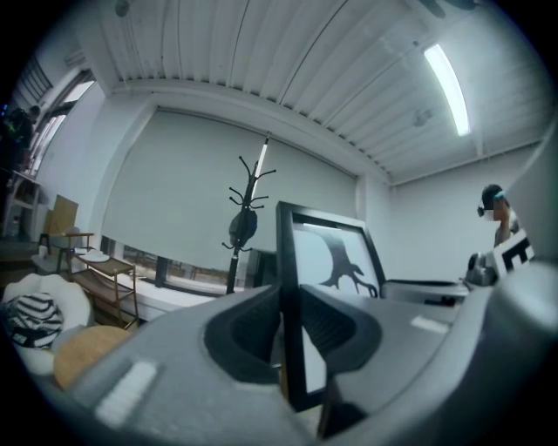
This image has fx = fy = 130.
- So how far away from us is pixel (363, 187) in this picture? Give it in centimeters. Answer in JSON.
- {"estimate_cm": 200.4}
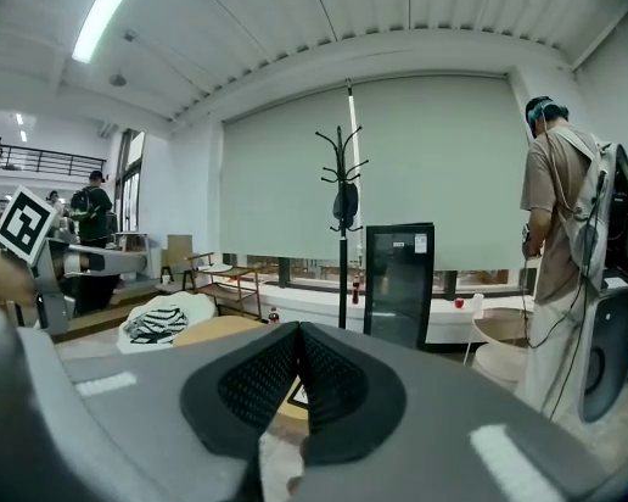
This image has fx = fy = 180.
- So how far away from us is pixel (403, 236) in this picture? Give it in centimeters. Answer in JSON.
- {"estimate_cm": 94.8}
